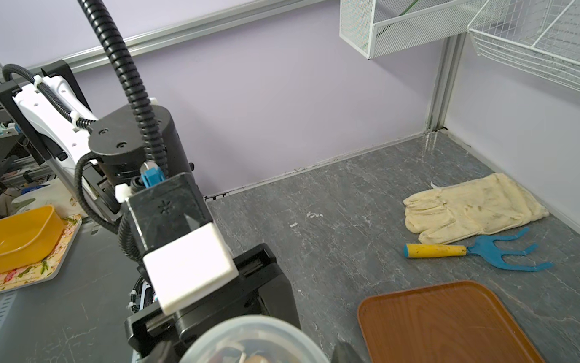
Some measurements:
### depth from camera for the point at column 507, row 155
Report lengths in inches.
Approx. 28.3 in.

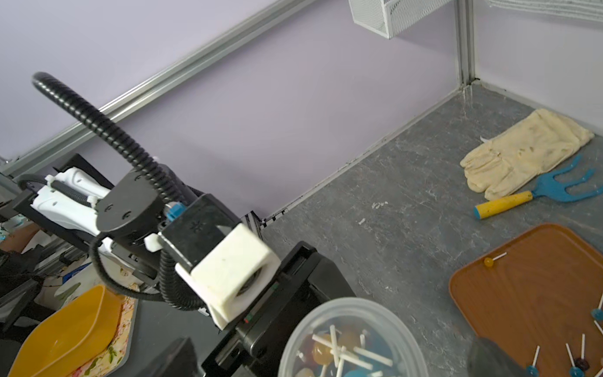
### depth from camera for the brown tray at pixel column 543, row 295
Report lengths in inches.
Approx. 16.2 in.

